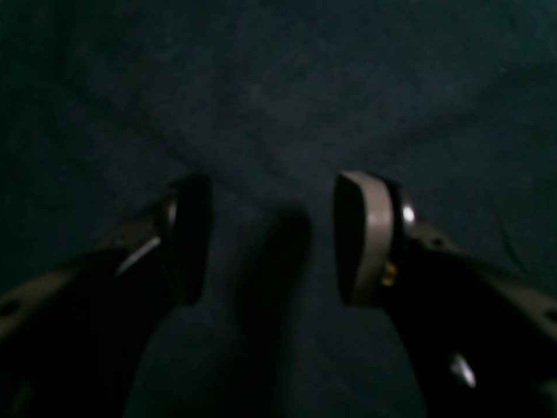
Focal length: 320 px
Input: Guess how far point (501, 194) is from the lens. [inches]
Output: Around 6.7 in.
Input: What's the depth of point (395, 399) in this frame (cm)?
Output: Maybe 16.2 cm.
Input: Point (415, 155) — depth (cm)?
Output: Depth: 16.0 cm.
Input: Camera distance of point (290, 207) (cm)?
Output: Roughly 15.0 cm from the viewpoint.
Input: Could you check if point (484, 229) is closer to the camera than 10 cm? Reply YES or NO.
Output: NO
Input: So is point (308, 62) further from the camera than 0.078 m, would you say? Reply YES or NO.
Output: YES
